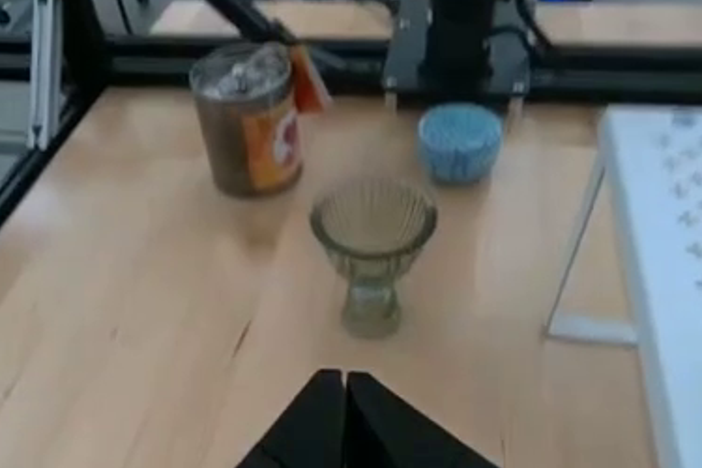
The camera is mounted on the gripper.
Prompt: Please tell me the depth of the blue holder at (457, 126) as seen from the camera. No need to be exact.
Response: 18 inches

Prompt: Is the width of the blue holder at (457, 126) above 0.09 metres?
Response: no

